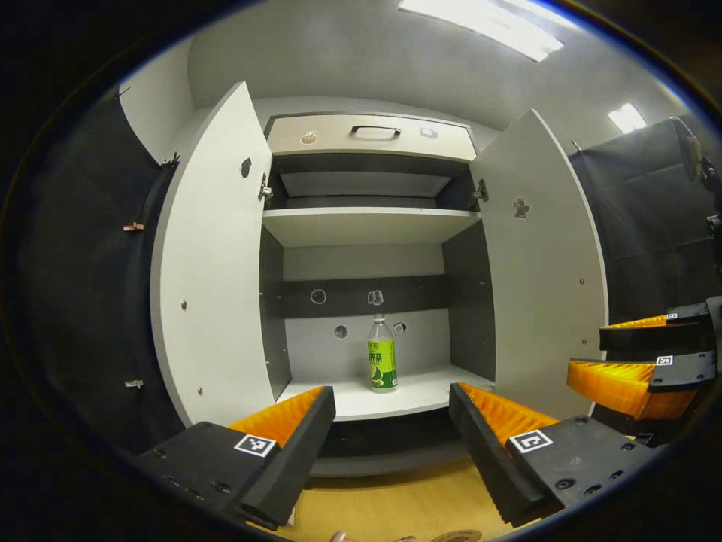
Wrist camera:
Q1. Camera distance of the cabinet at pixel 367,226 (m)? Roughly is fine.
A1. 0.56 metres

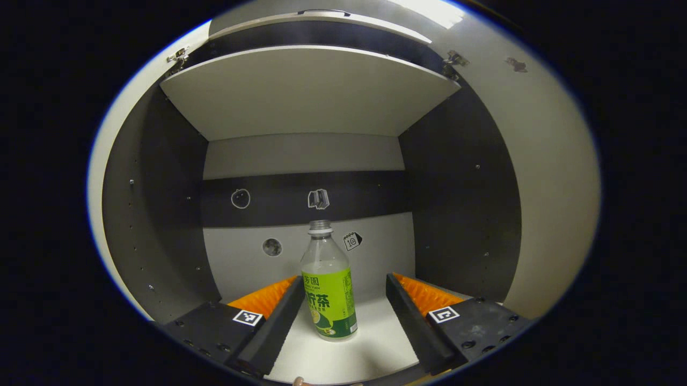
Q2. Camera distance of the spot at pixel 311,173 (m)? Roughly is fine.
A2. 0.35 metres

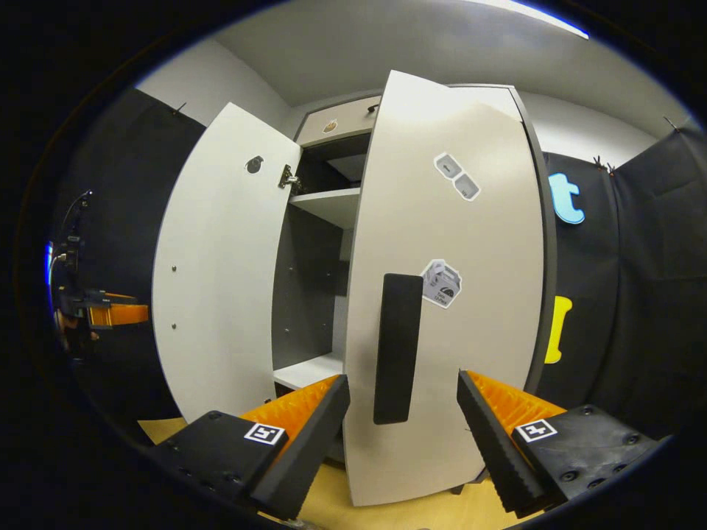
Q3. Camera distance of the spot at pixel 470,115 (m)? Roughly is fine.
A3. 0.26 metres

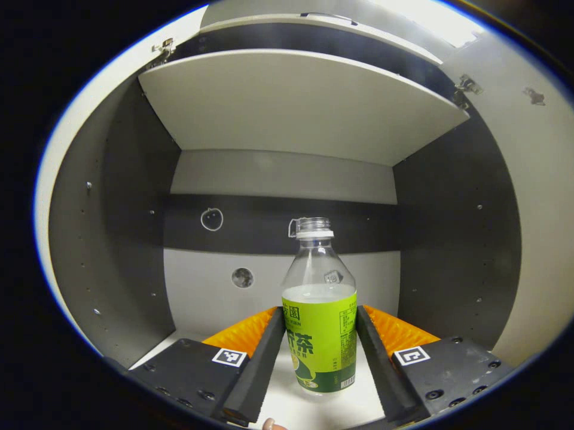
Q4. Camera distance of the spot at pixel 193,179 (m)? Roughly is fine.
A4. 0.32 metres

